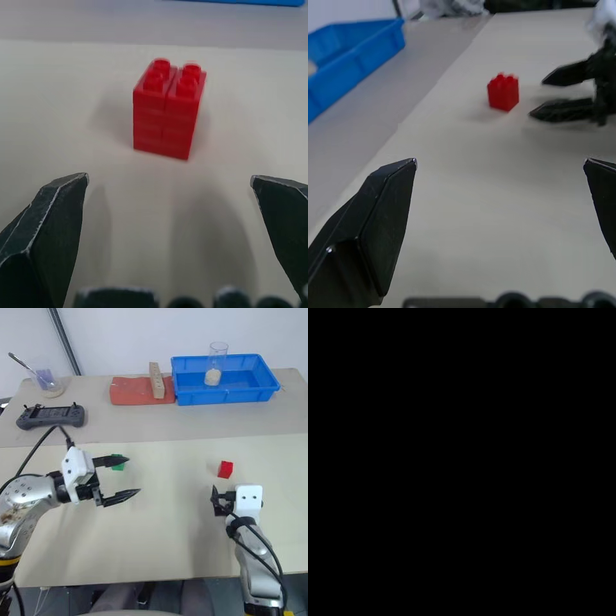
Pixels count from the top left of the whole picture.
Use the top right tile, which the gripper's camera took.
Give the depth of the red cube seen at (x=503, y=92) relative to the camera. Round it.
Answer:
The camera is 0.33 m from the red cube seen at (x=503, y=92).
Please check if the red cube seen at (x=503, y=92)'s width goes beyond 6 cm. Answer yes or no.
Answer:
No.
